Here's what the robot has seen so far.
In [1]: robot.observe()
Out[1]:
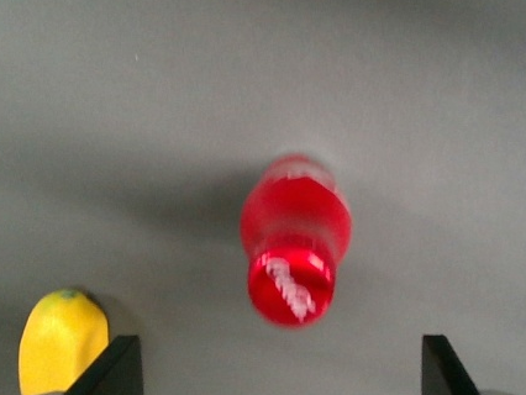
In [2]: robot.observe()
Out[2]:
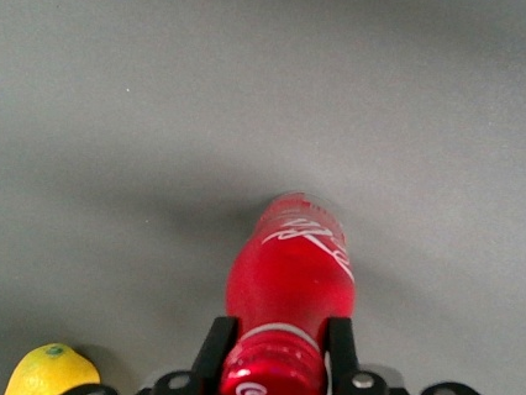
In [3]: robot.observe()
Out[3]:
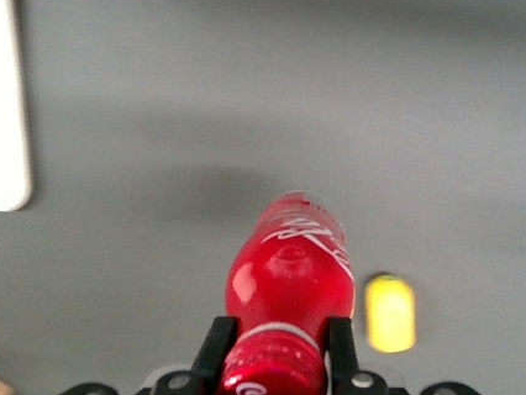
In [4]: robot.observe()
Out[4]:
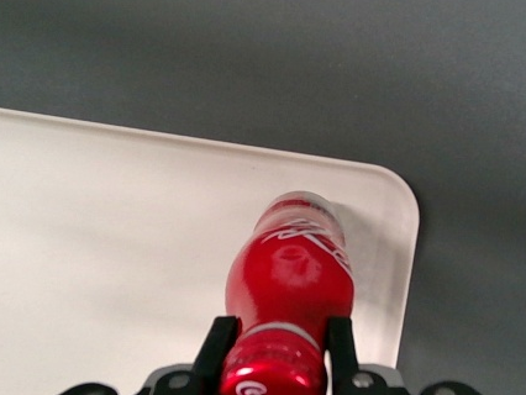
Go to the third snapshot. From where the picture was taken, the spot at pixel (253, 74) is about 45.3 centimeters away.
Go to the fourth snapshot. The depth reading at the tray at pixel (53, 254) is 35.0 centimeters.
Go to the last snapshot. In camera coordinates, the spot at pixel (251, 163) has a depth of 32.4 centimeters.
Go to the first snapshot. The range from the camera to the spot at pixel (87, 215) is 33.0 centimeters.
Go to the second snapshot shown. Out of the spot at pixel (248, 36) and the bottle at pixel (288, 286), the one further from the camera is the spot at pixel (248, 36).
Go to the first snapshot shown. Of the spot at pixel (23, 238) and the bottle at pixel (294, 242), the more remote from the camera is the spot at pixel (23, 238).
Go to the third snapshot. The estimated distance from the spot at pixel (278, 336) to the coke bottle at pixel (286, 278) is 3.5 centimeters.
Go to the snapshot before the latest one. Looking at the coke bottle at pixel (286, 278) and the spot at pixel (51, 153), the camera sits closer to the coke bottle at pixel (286, 278).
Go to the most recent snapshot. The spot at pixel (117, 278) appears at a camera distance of 34.2 centimeters.
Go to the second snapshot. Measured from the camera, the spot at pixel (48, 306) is 31.0 centimeters away.
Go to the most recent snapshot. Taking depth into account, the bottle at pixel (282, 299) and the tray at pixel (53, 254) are 25.7 centimeters apart.
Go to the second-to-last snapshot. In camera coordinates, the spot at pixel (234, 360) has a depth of 11.5 centimeters.
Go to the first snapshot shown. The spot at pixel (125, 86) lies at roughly 31.3 centimeters from the camera.
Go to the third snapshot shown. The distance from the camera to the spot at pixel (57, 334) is 58.1 centimeters.
